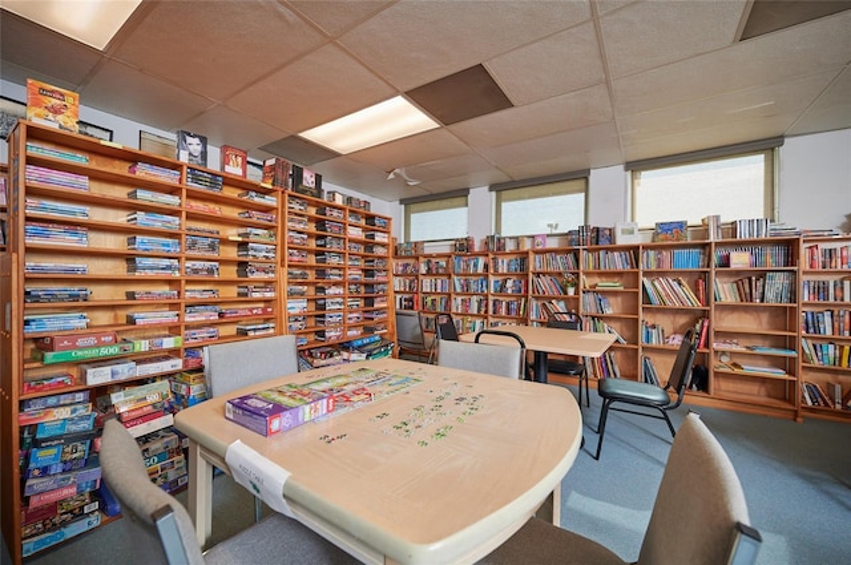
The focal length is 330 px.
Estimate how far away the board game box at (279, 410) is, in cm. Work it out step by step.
Opposite edges: (231, 421), (331, 396)
Physical size ≈ 33.2 cm
Size in the image = √((331 − 231)² + (421 − 396)²) = 103 px
Distance = focal length × physical size / size in the image = 330 × 33.2 / 103 = 106.4 cm
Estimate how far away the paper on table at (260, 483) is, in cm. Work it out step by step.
Opposite edges: (225, 462), (294, 515)
Physical size ≈ 21.5 cm
Size in the image = √((294 − 225)² + (515 − 462)²) = 87 px
Distance = focal length × physical size / size in the image = 330 × 21.5 / 87 = 81.6 cm
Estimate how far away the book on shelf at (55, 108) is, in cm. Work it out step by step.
Opposite edges: (26, 98), (79, 112)
Physical size ≈ 28.5 cm
Size in the image = √((79 − 26)² + (112 − 98)²) = 55 px
Distance = focal length × physical size / size in the image = 330 × 28.5 / 55 = 171.0 cm
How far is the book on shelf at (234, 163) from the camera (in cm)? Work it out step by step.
Opposite edges: (234, 147), (234, 175)
Physical size ≈ 22.5 cm
Size in the image = 175 − 147 = 28 px
Distance = focal length × physical size / size in the image = 330 × 22.5 / 28 = 265.2 cm
